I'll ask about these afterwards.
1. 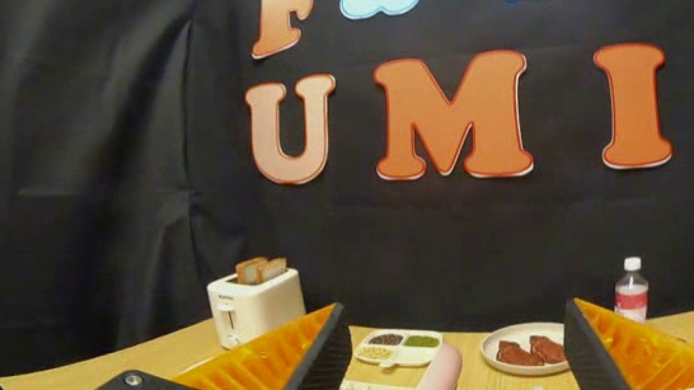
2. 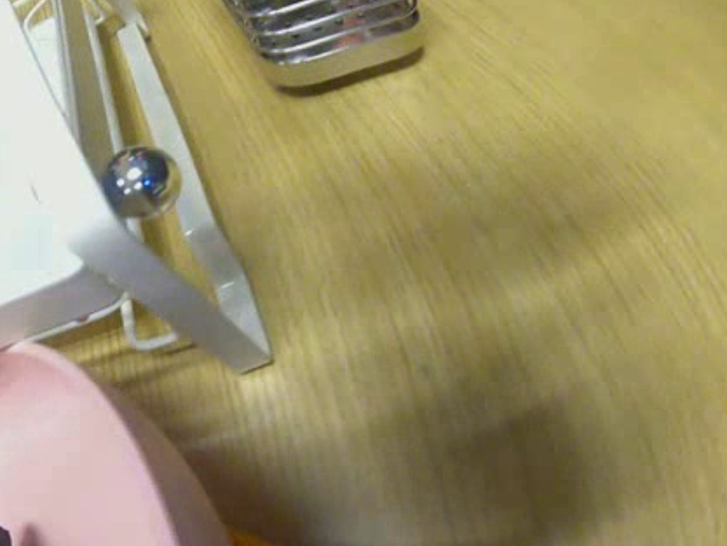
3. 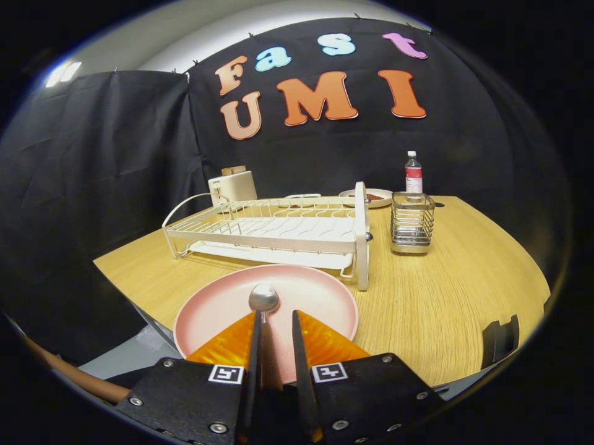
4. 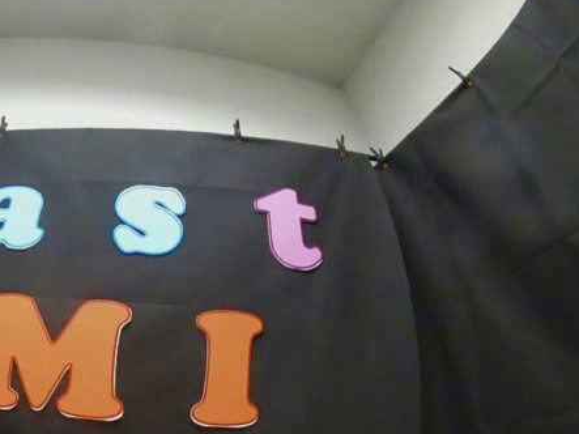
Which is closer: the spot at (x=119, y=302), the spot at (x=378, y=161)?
The spot at (x=119, y=302)
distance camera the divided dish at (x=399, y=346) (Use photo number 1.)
72.6 cm
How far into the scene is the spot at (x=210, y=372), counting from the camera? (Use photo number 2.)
17.2 cm
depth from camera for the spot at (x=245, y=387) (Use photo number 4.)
86.4 cm
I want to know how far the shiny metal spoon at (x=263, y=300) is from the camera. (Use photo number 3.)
20.0 cm
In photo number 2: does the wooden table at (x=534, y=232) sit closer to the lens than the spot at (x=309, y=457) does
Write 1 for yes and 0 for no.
0
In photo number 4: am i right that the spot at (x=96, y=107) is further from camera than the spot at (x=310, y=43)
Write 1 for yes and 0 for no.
0
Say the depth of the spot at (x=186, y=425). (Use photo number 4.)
76.2 cm
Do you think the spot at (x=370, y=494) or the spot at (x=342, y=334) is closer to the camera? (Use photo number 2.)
The spot at (x=370, y=494)
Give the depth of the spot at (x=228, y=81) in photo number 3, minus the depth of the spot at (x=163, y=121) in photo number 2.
63.6 cm
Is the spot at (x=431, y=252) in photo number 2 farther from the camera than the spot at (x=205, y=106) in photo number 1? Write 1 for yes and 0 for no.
0
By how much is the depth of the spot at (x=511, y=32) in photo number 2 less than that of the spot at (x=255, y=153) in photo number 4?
121.3 cm
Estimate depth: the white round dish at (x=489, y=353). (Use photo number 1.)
64.4 cm
